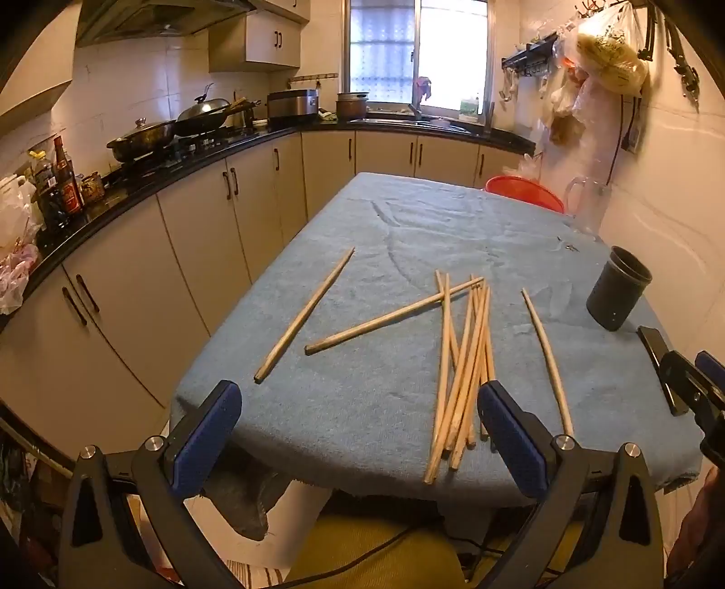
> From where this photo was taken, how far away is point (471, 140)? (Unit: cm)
~130.7cm
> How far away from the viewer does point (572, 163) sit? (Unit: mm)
~801mm
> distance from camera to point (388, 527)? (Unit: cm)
~25.2cm
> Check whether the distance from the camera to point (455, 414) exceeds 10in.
no
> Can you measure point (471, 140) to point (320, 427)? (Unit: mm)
~1649mm
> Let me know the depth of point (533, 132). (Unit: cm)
~118.5cm
